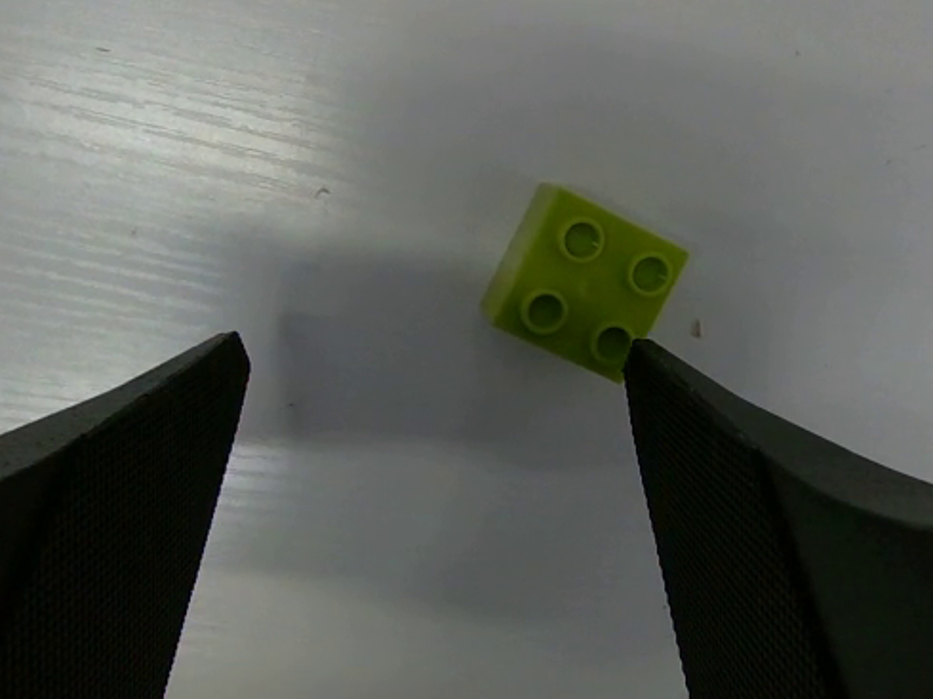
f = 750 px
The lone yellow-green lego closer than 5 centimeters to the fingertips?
Yes.
